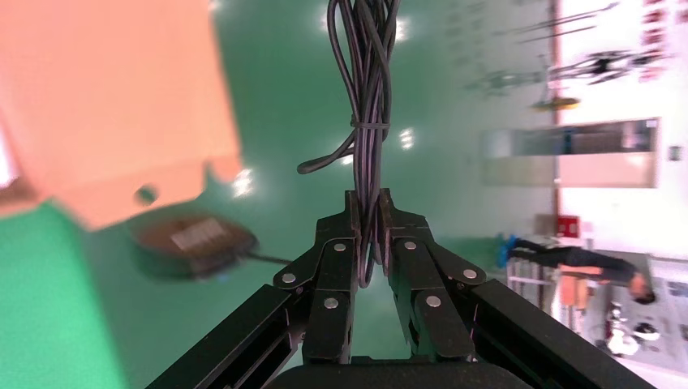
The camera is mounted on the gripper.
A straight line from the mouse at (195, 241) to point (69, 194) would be 7.5 in long.
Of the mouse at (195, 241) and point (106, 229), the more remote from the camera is the mouse at (195, 241).
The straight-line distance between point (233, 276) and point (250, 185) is 6.1 in.
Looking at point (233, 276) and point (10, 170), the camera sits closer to point (10, 170).
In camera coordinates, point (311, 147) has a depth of 25.5 in.
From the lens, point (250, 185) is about 23.0 in away.
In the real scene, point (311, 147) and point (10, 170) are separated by 16.1 in, point to point.
